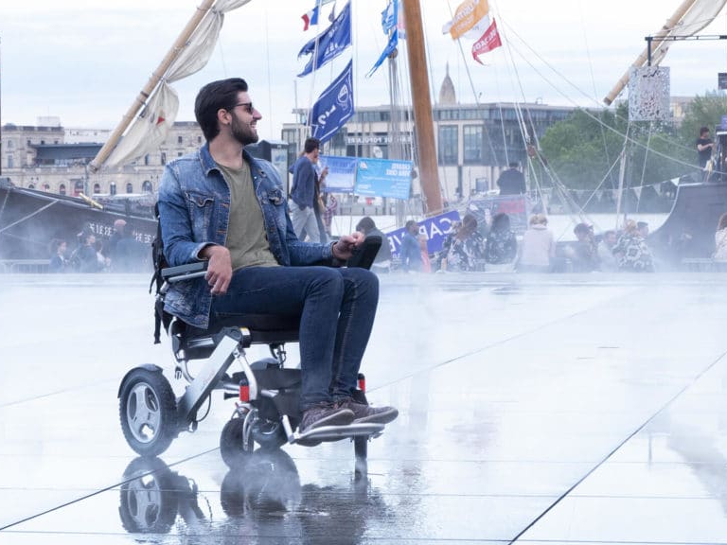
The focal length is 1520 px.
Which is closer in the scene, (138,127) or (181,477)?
(181,477)

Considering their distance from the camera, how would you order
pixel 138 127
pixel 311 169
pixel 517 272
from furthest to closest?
pixel 138 127 → pixel 517 272 → pixel 311 169

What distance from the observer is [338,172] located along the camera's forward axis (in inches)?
912

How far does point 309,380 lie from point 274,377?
0.24 m

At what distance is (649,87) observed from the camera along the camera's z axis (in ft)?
102

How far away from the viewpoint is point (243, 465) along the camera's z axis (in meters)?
5.60

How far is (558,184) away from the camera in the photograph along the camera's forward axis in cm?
3348

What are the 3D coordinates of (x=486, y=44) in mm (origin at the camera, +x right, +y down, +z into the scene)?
(2245, -4170, 27865)

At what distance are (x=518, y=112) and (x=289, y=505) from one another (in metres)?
31.8

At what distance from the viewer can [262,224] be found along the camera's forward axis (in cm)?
572

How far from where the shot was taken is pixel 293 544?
4.19m

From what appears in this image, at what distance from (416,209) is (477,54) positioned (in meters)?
7.60

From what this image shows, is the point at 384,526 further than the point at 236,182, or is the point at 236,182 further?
the point at 236,182

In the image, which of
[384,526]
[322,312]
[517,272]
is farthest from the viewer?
[517,272]

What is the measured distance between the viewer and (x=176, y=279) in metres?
5.48

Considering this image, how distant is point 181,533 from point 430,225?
755 inches

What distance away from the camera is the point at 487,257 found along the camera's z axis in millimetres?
22401

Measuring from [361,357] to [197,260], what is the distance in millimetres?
679

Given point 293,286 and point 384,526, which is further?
point 293,286

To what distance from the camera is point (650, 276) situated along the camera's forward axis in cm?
1935

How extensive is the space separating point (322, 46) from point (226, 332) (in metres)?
22.2

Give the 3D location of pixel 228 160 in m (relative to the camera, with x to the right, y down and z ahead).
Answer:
(-0.51, -0.42, 5.74)

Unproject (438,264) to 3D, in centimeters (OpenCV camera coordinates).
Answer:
(118, -13, 2386)
